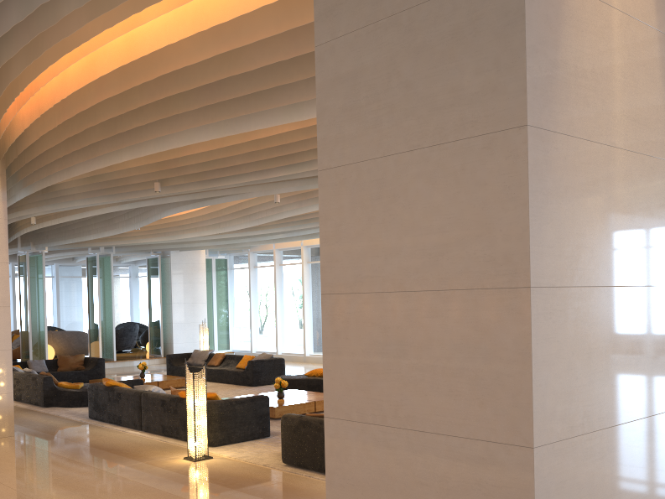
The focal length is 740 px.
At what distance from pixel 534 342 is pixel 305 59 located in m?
4.03

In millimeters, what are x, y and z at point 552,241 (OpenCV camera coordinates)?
(881, -30, 2966)

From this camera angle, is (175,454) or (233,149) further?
(233,149)

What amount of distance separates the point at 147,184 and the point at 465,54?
29.2 ft

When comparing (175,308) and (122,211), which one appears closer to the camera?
(122,211)

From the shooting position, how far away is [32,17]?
18.1 feet

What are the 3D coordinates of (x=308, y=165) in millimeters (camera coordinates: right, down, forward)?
(-306, -1057, 9601)

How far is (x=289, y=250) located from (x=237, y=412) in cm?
1381

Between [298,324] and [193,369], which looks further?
[298,324]

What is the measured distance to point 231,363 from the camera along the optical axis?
1775cm

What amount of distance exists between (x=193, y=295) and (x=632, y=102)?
21230mm

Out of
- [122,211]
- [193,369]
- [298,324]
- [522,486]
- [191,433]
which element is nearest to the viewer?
[522,486]

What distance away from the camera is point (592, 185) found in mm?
3197

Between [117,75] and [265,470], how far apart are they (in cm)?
431

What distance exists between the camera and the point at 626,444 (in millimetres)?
3293

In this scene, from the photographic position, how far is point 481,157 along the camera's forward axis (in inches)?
120

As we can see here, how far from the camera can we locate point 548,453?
2872 millimetres

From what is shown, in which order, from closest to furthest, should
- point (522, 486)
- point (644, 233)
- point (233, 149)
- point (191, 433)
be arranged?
point (522, 486) → point (644, 233) → point (191, 433) → point (233, 149)

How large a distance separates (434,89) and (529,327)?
43.9 inches

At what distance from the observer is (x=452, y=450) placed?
3.10 m

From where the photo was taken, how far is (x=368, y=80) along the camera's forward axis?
11.7 ft

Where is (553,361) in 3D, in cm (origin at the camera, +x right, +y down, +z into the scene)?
(88, 45, 293)

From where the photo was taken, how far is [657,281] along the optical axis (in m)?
3.57
